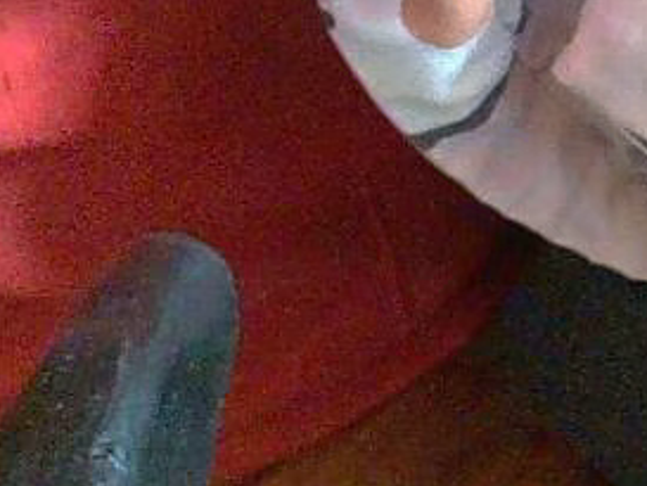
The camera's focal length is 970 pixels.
the surface at column 195, row 96 further than 0.8 m from cam
1. Yes
2. No
2

At what distance from the camera does the surface at column 193, row 427 appear?
1. 0.13 m
2. 0.20 m
3. 0.08 m
4. 0.05 m
3

Which is more close to camera, the surface at column 3, row 29 or the surface at column 515, row 69?
1. the surface at column 3, row 29
2. the surface at column 515, row 69
1

Which is further off, the surface at column 299, row 352 or the surface at column 15, row 67?
1. the surface at column 15, row 67
2. the surface at column 299, row 352
2

